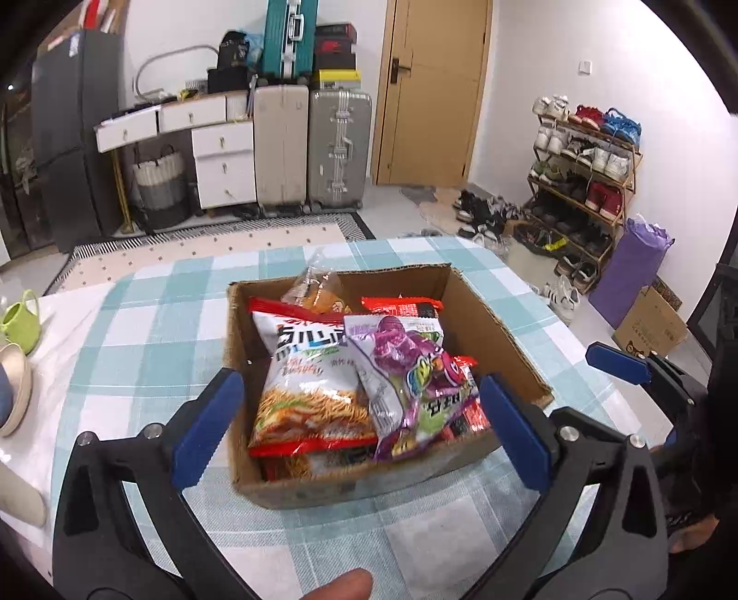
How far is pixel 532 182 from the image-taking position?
7.271 feet

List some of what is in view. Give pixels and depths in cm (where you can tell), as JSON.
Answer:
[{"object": "cardboard box", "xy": [489, 318], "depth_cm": 27.4}, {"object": "purple snack bag", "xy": [406, 369]}, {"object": "bench", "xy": [138, 341], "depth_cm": 32.1}]

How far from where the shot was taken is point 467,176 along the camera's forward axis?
3.185 meters

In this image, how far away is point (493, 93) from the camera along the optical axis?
2.556 meters

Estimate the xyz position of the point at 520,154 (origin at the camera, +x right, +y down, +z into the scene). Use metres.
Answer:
(1.683, -1.443, 2.496)

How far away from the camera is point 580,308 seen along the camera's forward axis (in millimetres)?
1701

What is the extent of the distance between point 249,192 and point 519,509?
85.02 inches

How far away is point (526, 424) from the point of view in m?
0.071

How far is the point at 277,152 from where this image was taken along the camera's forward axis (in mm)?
1763

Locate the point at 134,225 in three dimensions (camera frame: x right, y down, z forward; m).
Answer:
(-1.845, -0.504, 1.708)

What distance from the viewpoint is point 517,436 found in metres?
0.073

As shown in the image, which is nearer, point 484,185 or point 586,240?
point 586,240

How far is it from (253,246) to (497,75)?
3.291 metres

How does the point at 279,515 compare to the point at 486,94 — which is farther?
the point at 486,94

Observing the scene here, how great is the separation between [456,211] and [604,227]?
1403mm

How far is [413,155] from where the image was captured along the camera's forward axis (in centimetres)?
277.9

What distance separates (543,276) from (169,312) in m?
2.020

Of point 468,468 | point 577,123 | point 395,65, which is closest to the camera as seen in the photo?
point 468,468
